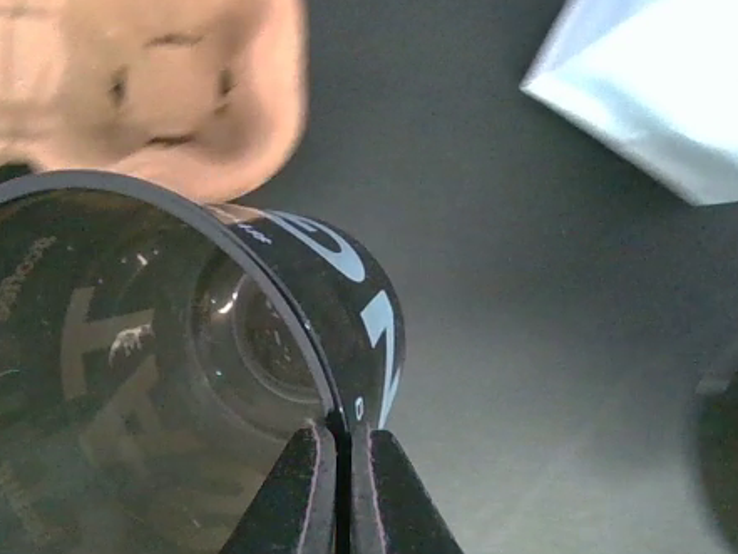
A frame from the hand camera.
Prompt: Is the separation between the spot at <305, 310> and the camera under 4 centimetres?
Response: No.

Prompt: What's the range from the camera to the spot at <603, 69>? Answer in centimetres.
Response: Approx. 26.7 centimetres.

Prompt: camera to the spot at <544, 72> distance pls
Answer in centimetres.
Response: Approx. 29.6 centimetres.

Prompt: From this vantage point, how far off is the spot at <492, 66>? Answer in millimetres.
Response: Approx. 318 millimetres.

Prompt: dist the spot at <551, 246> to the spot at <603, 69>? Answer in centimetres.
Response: Approx. 8.9 centimetres.

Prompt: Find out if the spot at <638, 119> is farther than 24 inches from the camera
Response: No.

